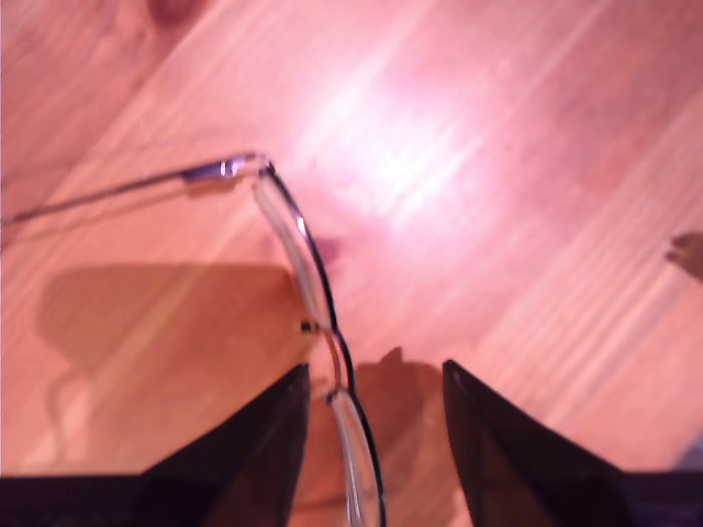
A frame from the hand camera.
* **depth reading for the point at <317, 423>:** 175mm
* **depth reading for the point at <636, 366>:** 184mm
* **depth reading for the point at <107, 217>:** 164mm
